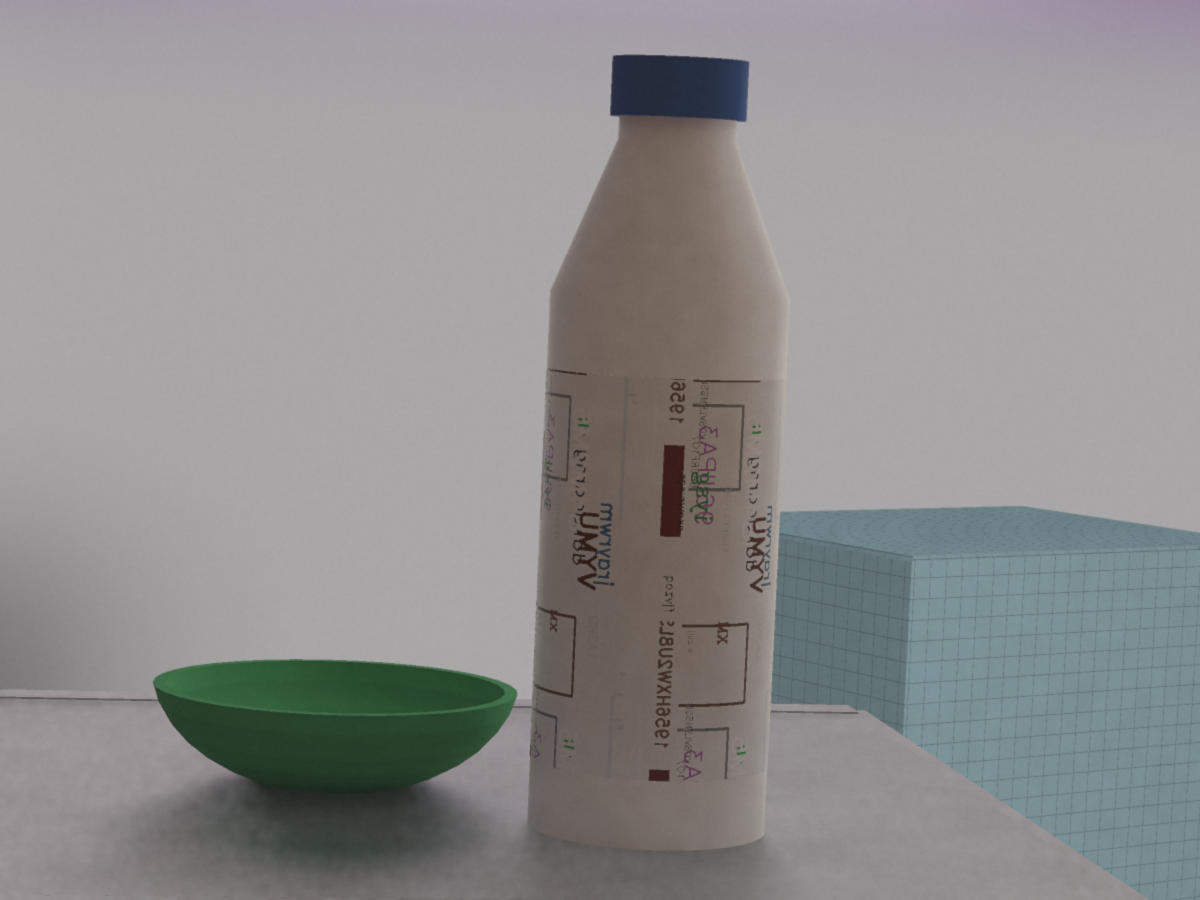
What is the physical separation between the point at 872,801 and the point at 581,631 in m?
0.11

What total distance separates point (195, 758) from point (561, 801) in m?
0.12

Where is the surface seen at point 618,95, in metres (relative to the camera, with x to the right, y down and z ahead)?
(0.004, -0.077, 0.705)

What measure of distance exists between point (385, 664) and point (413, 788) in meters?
0.05

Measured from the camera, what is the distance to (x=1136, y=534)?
9.071ft

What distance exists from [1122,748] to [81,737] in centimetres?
193.8

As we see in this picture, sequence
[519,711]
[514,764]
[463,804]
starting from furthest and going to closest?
[519,711]
[514,764]
[463,804]

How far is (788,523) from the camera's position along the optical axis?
8.942ft

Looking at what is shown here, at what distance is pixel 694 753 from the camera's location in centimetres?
69.8

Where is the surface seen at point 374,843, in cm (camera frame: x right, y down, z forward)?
(-4.8, 8.4, 69.2)

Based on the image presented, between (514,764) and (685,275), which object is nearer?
(685,275)

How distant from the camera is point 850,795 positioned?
0.77m

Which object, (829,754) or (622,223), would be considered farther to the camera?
(829,754)

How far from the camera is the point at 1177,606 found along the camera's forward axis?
267.8 centimetres

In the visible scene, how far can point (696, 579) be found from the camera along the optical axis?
0.69 meters

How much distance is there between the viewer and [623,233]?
69.6cm

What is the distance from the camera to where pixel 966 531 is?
272.5 cm

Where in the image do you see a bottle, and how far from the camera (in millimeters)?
[661,482], 692 millimeters
